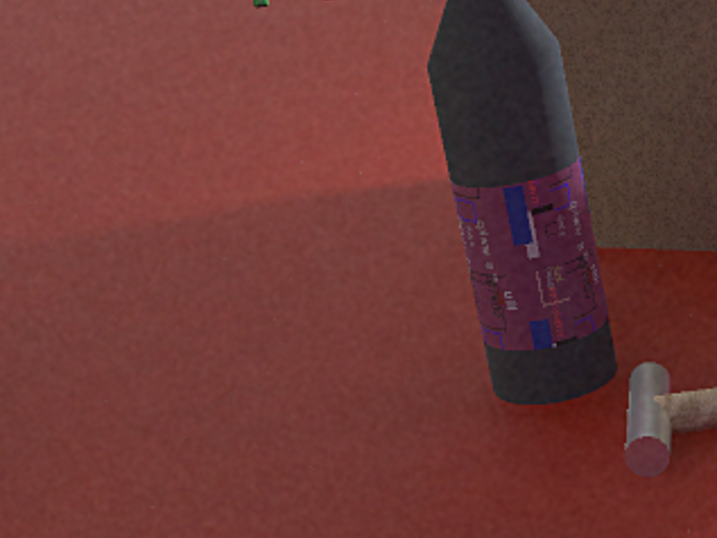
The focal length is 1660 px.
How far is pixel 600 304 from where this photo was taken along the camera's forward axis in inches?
43.62

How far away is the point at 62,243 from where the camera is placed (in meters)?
1.78

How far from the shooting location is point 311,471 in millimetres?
1092

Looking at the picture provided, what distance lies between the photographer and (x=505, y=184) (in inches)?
41.72

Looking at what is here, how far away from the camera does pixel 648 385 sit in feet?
3.39

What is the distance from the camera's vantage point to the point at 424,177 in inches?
67.75

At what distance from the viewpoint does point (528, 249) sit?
3.518ft

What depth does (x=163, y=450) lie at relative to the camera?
3.873 feet

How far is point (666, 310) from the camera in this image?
121.8cm
